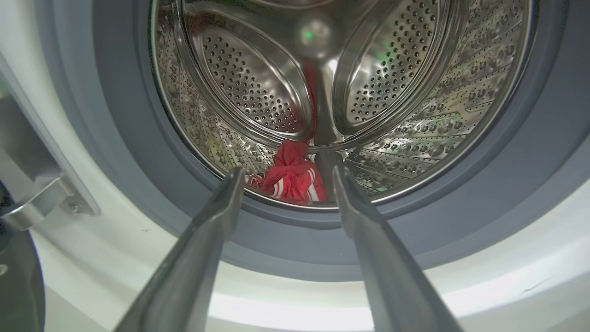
Find the distance between the red jersey at (295,177) and the camera. [centimetres] Just the number. 33.4
What is the distance between the camera and the surface at (485,177)? [centimetres] Just the number. 19.3
Quick one: depth of the surface at (498,226)? [centimetres] Just the number. 17.2
need distance the red jersey at (295,177) to the surface at (430,22)
[centimetres] Just the number. 40.2
The surface at (64,20) vs the surface at (430,22): is the first one farther from the camera? (yes/no) No
farther from camera: the surface at (289,70) or the surface at (44,52)? surface at (289,70)
